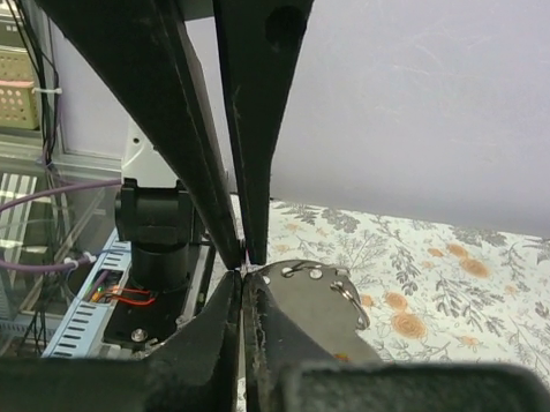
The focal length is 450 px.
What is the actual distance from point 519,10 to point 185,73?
0.702m

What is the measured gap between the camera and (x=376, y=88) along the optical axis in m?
0.703

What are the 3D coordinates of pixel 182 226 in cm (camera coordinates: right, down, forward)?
(-8.8, 2.0, 42.7)

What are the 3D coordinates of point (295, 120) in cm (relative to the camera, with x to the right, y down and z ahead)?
(3.2, -13.5, 73.0)

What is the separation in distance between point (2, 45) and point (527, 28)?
1184 mm

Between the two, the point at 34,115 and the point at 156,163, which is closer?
the point at 156,163

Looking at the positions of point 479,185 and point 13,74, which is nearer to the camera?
point 479,185

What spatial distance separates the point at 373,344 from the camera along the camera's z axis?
1.591ft

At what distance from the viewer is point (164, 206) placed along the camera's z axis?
0.413 metres

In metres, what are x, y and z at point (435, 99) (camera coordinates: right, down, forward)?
(0.243, -0.161, 0.710)

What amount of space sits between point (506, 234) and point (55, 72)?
75.4cm

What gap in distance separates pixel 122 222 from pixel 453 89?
1.762 ft

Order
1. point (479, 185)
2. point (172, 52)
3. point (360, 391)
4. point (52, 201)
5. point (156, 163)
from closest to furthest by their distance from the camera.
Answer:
point (360, 391) < point (172, 52) < point (156, 163) < point (52, 201) < point (479, 185)

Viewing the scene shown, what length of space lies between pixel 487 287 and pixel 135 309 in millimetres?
448

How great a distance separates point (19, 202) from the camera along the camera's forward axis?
606mm

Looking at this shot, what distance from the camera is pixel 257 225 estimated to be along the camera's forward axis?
0.126m

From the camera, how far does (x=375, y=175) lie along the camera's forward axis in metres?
0.776

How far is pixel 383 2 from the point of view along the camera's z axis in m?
0.645

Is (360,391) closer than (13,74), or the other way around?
(360,391)

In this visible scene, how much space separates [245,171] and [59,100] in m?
0.707

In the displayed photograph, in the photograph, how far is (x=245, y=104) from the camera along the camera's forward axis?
0.096 m

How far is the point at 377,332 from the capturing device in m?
0.502

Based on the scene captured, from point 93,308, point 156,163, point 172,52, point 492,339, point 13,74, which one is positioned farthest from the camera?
point 13,74
